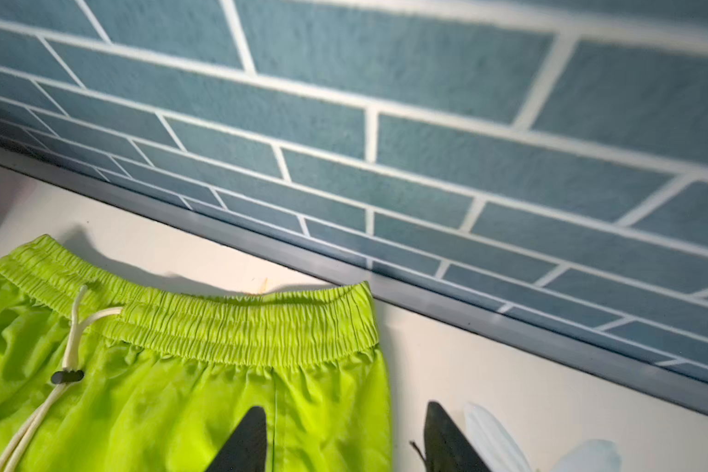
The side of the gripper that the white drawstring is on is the left.
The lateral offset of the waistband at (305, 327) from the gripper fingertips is two centimetres left.
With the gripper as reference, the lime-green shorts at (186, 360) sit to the left.
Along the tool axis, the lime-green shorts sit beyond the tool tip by twelve centimetres.
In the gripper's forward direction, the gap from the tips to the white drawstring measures ten centimetres.
